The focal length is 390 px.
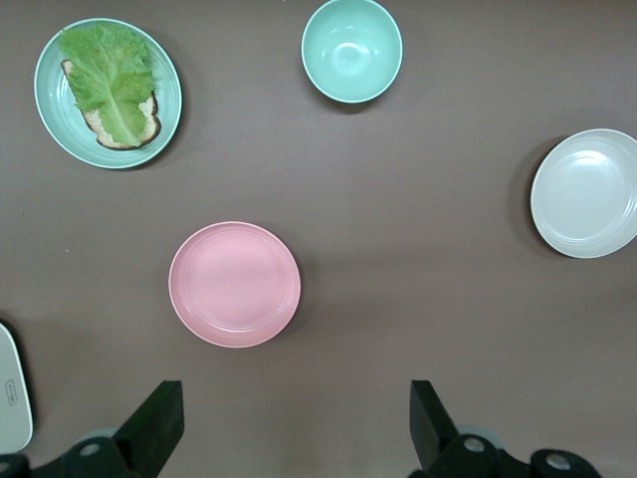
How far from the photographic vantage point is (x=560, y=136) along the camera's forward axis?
59.0 cm

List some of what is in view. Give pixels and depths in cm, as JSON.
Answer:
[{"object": "pink plate", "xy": [234, 283], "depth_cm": 60.4}, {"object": "beige plate", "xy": [585, 194], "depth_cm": 59.7}]

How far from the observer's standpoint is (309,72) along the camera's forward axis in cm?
53.1

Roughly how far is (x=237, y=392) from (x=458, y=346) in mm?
374

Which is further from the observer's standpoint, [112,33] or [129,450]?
[112,33]

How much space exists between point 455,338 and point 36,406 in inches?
27.43

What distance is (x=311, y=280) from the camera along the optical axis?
61.1cm

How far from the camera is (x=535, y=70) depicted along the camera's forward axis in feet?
1.88

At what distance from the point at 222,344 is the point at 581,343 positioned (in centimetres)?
59.7

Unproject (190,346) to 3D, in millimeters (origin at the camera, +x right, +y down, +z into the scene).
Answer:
(-211, 166, 621)

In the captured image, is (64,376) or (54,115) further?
(64,376)

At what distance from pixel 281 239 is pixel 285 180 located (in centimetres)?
9.0

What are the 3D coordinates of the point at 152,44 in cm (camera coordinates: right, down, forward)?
(-23.4, -27.6, 53.0)

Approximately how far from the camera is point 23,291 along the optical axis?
0.59 meters

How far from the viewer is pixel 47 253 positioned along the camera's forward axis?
1.925 feet

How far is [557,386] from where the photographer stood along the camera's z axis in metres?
0.66

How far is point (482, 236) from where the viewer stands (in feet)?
2.00

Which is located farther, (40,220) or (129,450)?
(40,220)
